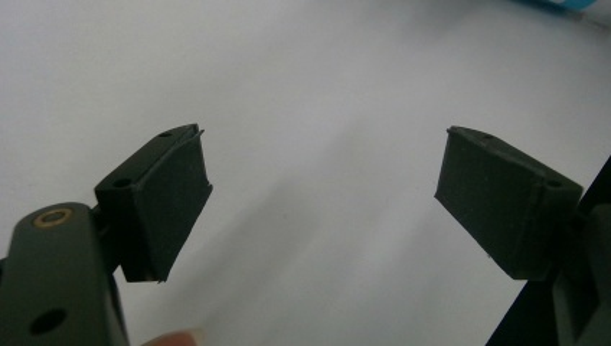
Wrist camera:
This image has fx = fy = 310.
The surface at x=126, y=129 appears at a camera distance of 0.147 metres.
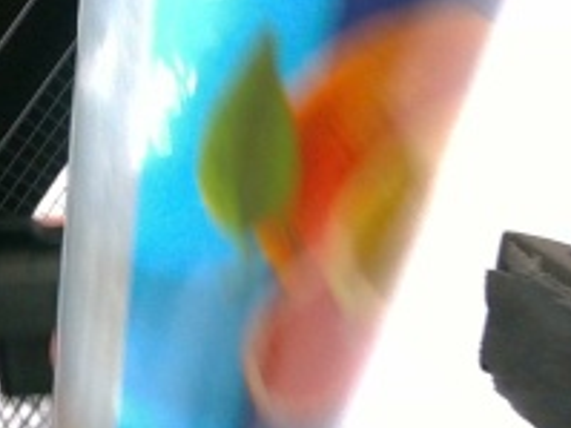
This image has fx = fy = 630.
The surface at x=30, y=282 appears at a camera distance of 0.158 metres.
